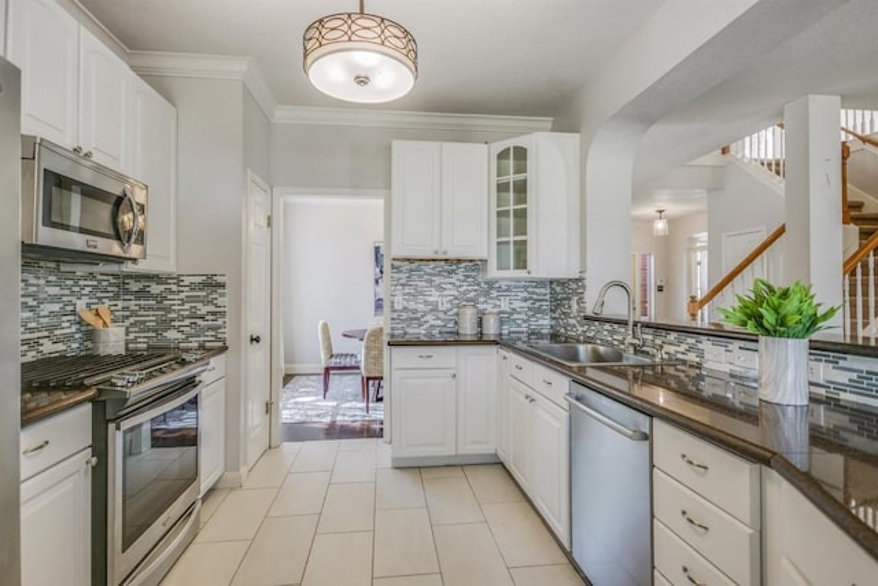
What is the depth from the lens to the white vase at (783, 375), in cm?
130.5
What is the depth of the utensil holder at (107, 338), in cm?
235.2
